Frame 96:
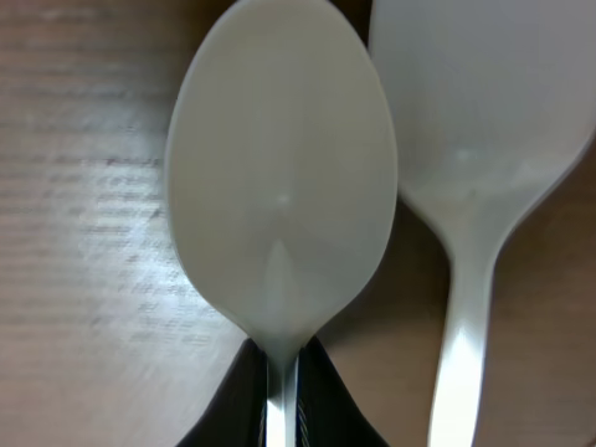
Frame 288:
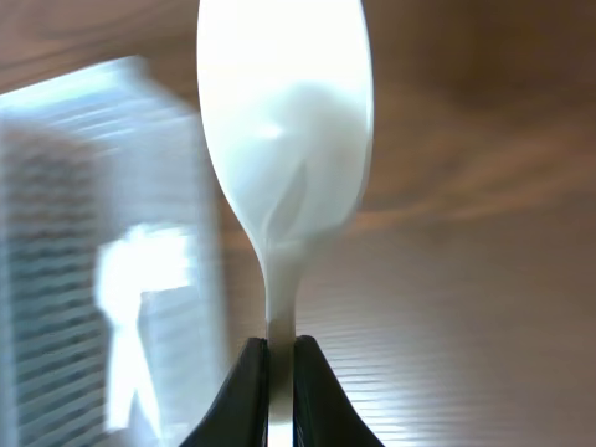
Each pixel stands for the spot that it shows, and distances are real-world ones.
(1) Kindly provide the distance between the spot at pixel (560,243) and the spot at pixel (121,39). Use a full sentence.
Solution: Between the spot at pixel (560,243) and the spot at pixel (121,39), the distance is 13.6 inches.
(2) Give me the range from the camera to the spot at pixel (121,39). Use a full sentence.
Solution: The distance between the lens and the spot at pixel (121,39) is 12.6 inches.
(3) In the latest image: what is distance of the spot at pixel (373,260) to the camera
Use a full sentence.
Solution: The photo places the spot at pixel (373,260) at a depth of 10.2 inches.
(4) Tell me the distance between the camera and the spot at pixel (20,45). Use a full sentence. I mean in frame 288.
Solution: The camera's distance to the spot at pixel (20,45) comes out to 14.0 inches.
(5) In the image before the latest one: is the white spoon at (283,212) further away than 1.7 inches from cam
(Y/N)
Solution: Y
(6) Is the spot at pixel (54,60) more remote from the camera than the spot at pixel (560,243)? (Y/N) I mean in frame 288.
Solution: Y
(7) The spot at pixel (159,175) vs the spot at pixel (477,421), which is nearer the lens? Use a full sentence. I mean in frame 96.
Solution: Of the spot at pixel (159,175) and the spot at pixel (477,421), the one in front from the camera's view is the spot at pixel (159,175).
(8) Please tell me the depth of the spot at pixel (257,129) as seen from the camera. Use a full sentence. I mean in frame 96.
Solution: The spot at pixel (257,129) appears at a camera distance of 2.8 inches.
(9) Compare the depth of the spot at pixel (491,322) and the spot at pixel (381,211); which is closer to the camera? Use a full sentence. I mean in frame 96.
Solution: The nearer to the camera, of the spot at pixel (491,322) and the spot at pixel (381,211), is the spot at pixel (381,211).
